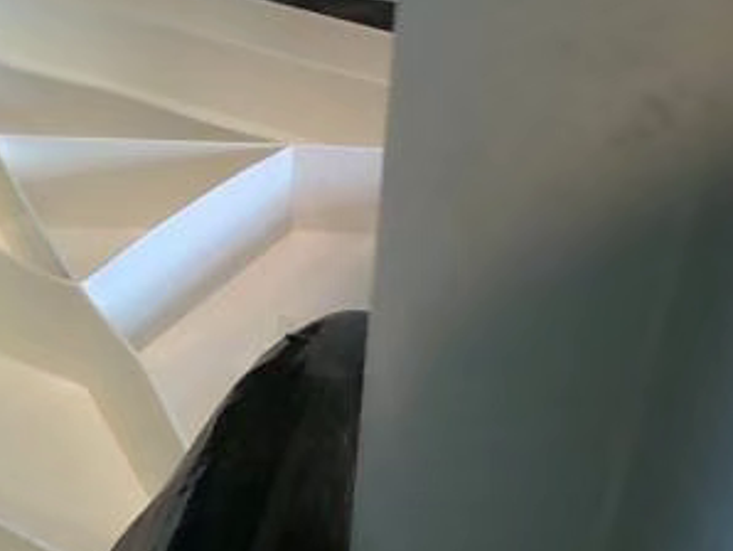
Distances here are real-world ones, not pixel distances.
From the point at (104, 409) to the point at (20, 301) it is 4.1 centimeters.
The actual distance between the point at (18, 318) and the point at (699, 313) is close to 23.1 centimeters.
In the depth comparison of the point at (20, 301) and the point at (699, 313), the closer one is the point at (699, 313).
By my estimate, the point at (254, 517) is 6.4 centimeters from the camera.
Of the point at (601, 296) and the point at (18, 318), the lower depth value goes to the point at (601, 296).
Looking through the camera, the point at (586, 360) is about 5.6 centimeters away.
Measured from the camera, the point at (104, 409) is 23.8 centimeters away.
